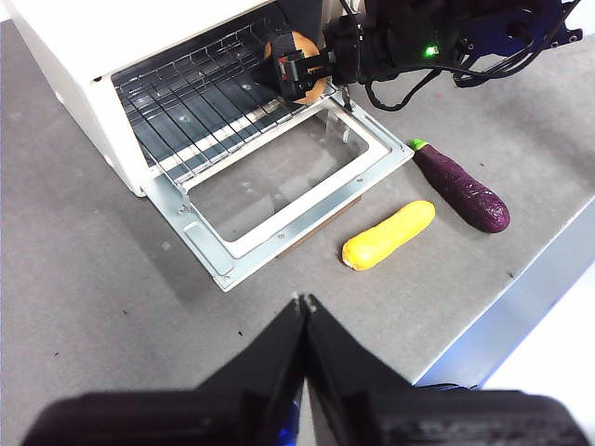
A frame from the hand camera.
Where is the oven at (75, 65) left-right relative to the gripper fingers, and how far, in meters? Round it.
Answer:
left 0.19 meters
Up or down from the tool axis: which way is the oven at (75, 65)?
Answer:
up
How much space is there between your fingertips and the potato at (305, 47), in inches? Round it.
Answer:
about 17 inches
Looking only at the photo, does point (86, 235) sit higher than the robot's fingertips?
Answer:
yes
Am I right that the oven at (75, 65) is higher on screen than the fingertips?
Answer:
yes
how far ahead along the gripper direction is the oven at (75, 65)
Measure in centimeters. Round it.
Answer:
about 26 centimeters
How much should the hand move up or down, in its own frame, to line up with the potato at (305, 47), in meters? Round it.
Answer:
up 0.09 meters
